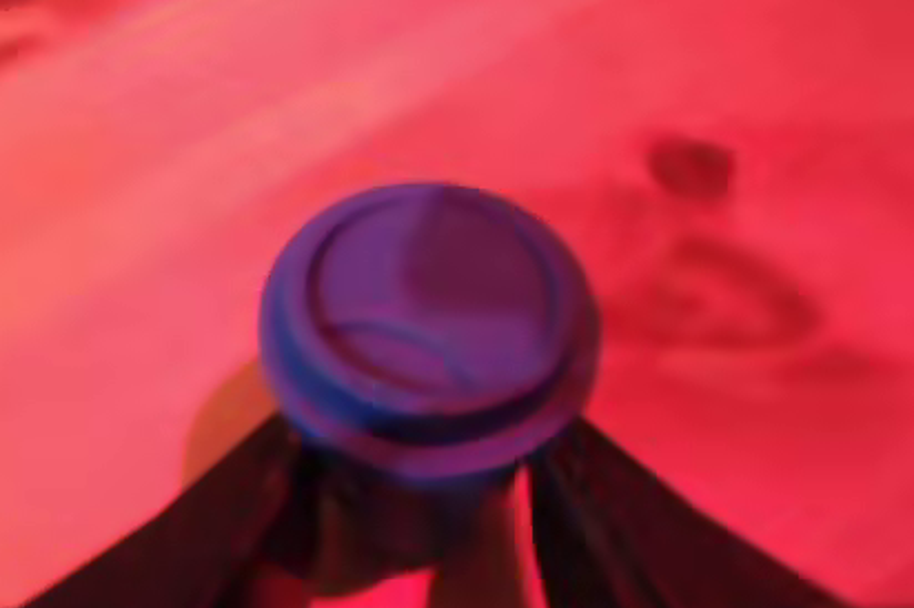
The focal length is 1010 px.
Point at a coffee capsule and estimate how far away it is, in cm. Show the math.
Location: (427, 325)
Edges: (304, 230), (528, 454)
Apparent size = √((528 - 304)² + (454 - 230)²) = 317 px
Actual size ≈ 3.2 cm
Distance = focal length × actual size / apparent size = 1010 × 3.2 / 317 = 10.2 cm
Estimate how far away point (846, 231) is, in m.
0.169
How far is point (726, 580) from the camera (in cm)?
8.3
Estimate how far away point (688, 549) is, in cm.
8.8
